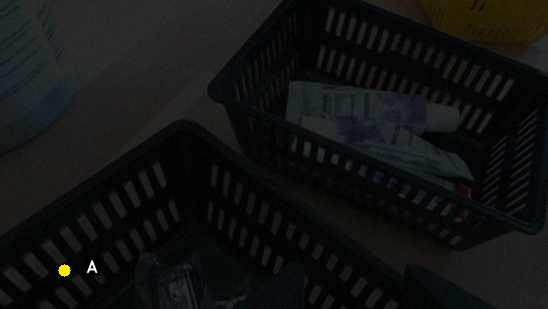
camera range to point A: 15.5 centimeters
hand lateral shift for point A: 10.3 centimeters to the left
